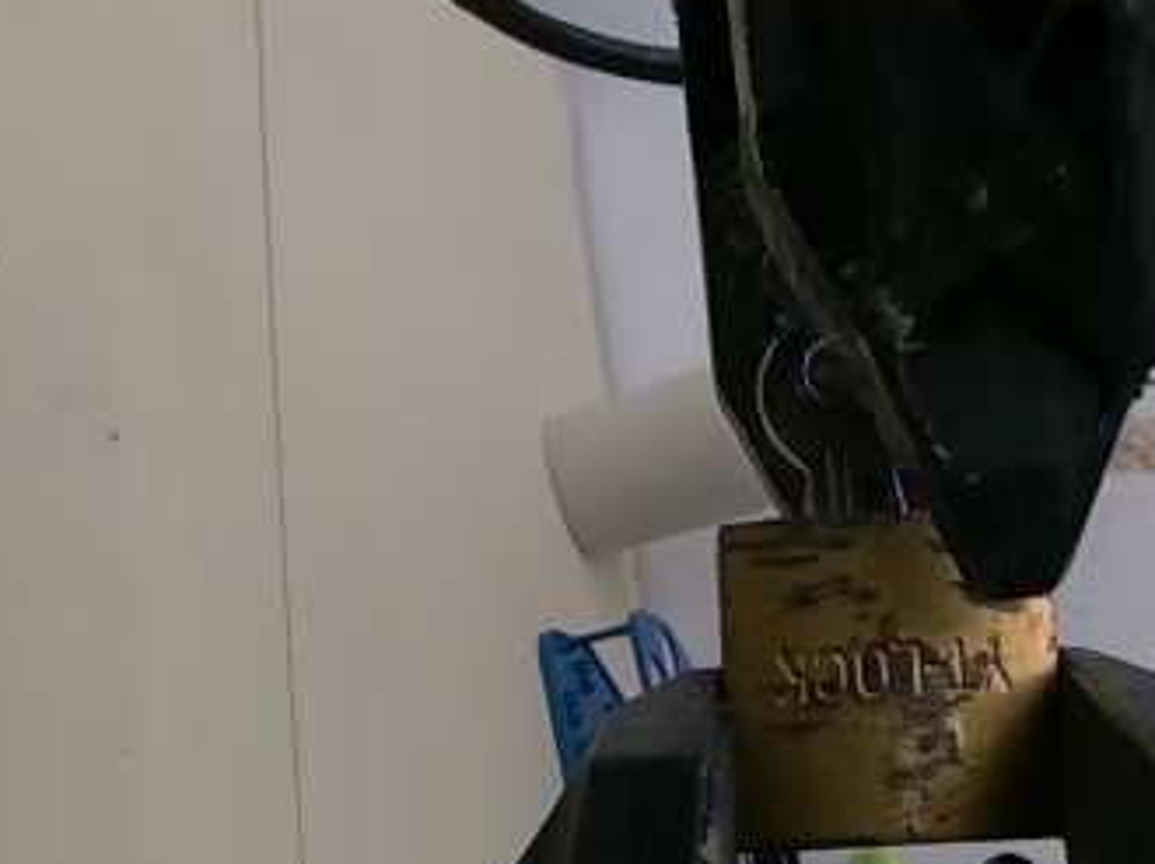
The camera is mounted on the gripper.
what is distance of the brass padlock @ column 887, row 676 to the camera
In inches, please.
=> Roughly 4 inches.
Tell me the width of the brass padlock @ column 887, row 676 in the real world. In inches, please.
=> Roughly 1 inch.
